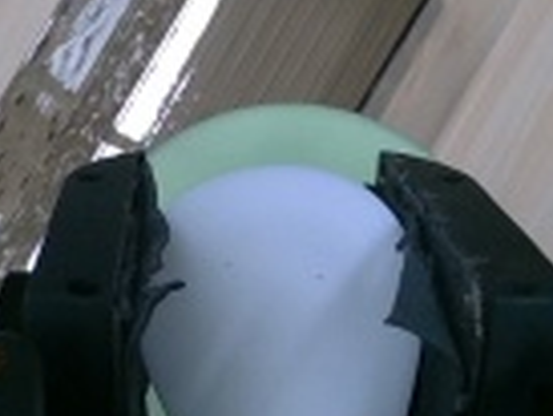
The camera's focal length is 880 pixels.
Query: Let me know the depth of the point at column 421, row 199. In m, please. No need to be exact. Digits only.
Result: 0.10
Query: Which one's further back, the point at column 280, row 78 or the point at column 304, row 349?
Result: point at column 280, row 78
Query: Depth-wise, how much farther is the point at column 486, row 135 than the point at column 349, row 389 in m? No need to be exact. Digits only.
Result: 0.37
